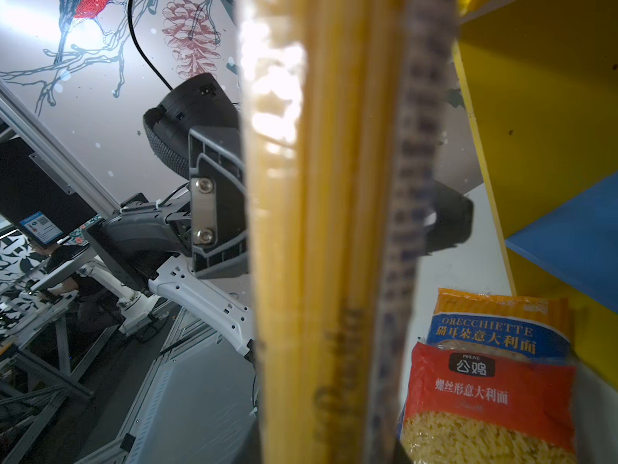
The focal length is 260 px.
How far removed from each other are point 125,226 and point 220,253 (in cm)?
31.1

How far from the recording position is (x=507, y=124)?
0.910 ft

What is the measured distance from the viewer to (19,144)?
0.656 m

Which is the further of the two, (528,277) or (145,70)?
(145,70)

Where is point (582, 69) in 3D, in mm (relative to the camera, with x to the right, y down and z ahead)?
(296, -164, 264)

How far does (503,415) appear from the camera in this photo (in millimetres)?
261

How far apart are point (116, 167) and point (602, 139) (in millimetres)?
883

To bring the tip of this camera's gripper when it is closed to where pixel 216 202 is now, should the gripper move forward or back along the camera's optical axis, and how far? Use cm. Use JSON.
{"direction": "forward", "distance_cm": 2.5}

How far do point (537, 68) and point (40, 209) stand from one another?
0.997 meters

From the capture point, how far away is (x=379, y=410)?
0.214 feet

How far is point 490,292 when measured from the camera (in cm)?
44.7

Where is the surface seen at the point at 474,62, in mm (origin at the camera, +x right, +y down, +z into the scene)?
(165, -159, 250)

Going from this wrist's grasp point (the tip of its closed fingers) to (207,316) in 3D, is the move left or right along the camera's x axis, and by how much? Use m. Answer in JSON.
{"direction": "left", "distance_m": 0.171}

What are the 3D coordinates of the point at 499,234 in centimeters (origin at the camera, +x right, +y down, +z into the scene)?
(26.0, 0.3, 34.1)

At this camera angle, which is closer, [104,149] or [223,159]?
[223,159]

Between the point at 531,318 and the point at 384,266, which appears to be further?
the point at 531,318

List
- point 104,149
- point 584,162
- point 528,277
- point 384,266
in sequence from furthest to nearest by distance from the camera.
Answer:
point 104,149
point 528,277
point 584,162
point 384,266

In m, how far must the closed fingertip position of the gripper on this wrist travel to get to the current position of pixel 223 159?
0.087

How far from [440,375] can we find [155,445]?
647mm

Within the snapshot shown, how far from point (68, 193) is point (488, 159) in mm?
948

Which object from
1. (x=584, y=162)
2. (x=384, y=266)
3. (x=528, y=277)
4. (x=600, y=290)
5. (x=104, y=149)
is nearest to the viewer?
(x=384, y=266)

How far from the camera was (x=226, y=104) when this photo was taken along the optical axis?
20.8 cm

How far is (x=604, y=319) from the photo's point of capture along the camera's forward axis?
1.061ft

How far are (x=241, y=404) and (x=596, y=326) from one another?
1.548ft

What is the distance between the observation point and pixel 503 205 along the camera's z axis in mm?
317

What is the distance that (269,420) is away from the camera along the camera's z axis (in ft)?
0.208

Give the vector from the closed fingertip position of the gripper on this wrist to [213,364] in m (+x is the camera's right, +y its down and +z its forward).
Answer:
(-0.256, 0.280, 0.617)
